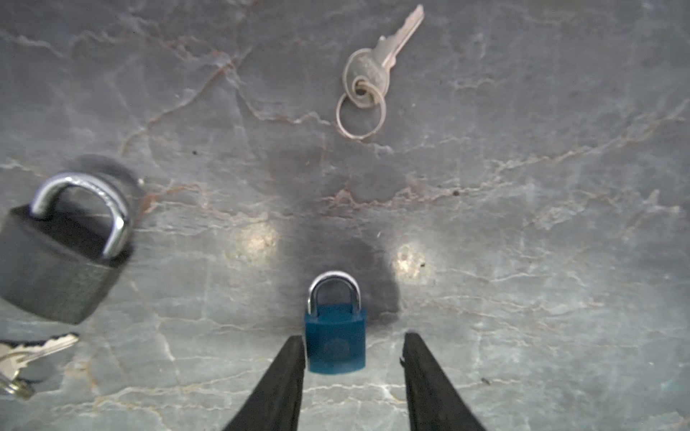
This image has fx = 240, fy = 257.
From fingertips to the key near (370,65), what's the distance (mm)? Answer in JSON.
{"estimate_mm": 97}
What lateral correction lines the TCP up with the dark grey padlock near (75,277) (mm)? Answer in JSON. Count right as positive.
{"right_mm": -90}
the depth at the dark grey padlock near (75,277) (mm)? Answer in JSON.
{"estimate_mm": 80}
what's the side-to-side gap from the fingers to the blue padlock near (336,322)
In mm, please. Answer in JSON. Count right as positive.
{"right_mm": -4}
